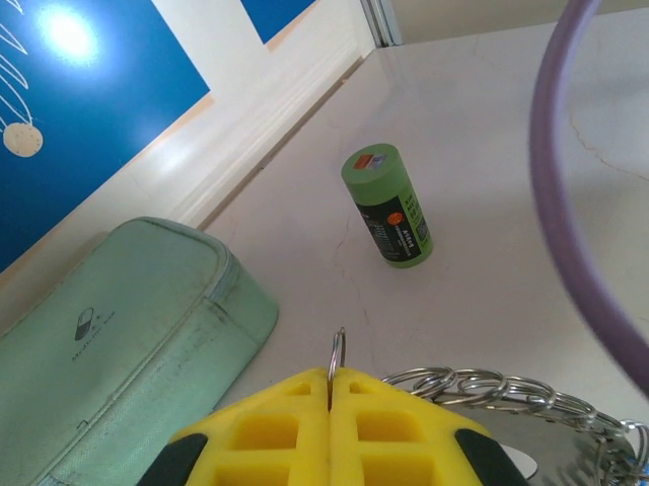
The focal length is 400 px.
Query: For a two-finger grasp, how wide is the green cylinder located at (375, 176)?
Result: about 4.6 cm
